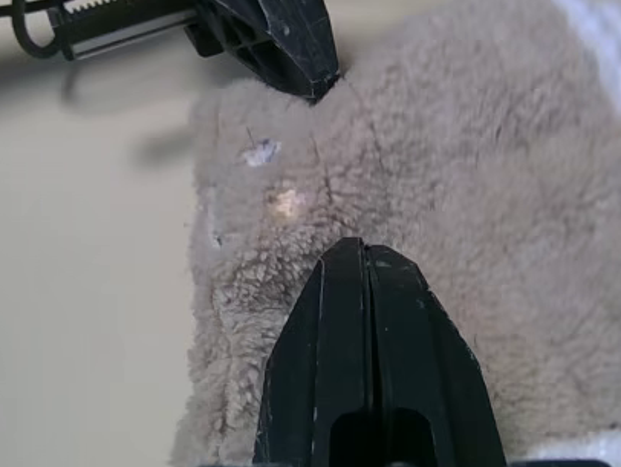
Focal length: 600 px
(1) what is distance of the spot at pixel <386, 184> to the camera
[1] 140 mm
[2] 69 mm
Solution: 1
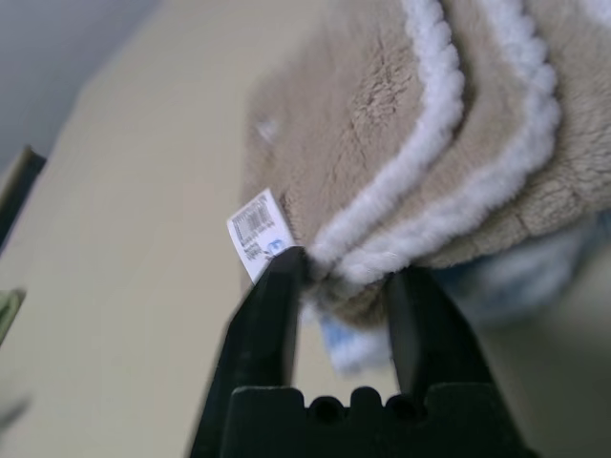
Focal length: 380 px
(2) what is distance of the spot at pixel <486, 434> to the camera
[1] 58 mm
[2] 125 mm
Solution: 1
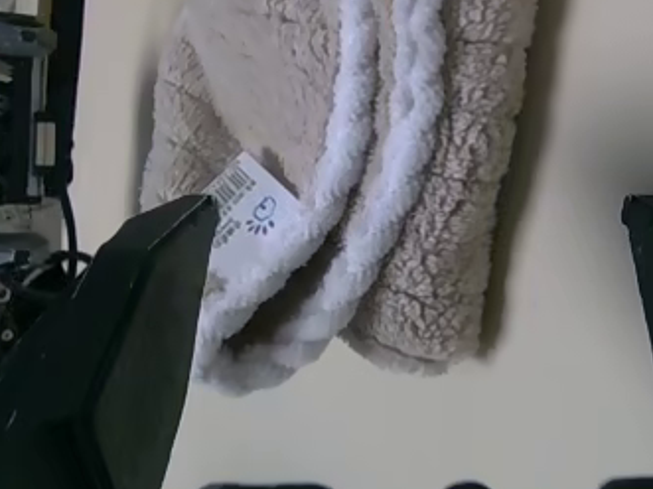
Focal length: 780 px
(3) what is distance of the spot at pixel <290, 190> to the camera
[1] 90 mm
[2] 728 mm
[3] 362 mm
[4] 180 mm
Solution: 4
